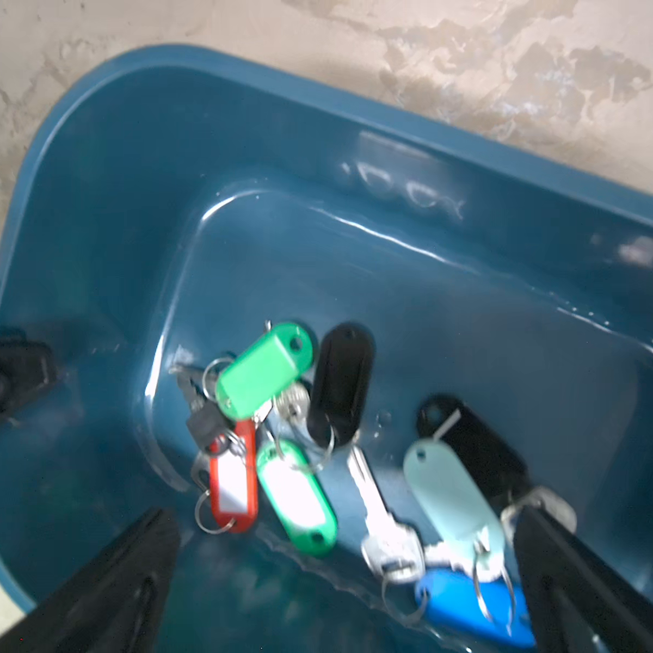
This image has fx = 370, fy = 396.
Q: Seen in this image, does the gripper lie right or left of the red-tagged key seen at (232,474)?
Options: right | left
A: right
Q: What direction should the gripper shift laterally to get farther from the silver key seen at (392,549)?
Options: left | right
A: left
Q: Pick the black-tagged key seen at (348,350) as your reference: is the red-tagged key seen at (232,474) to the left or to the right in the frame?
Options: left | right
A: left
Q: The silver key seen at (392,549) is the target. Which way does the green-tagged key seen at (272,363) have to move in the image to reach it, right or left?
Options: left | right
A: right
